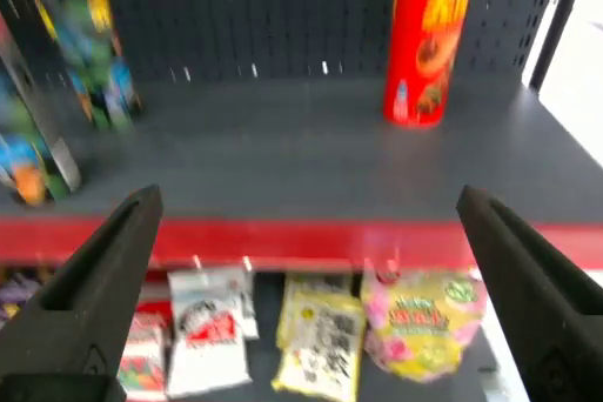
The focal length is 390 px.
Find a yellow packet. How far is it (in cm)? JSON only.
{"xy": [320, 364], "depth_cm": 65.1}
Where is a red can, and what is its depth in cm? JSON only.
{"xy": [427, 19], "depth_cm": 34.6}
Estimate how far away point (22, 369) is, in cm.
6.5
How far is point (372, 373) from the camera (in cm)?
65.8
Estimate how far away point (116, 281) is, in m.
0.091
